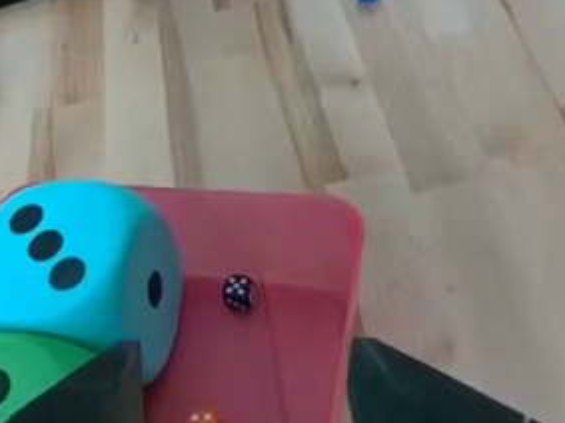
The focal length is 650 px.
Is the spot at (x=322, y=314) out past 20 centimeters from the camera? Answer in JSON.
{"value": true}

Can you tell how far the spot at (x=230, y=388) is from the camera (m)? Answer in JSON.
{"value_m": 0.310}

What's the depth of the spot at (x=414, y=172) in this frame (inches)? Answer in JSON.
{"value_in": 14.6}

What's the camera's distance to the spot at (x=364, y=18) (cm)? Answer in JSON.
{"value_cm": 45.4}

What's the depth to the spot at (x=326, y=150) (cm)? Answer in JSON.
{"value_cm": 39.1}

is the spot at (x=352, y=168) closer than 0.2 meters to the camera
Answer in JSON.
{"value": false}

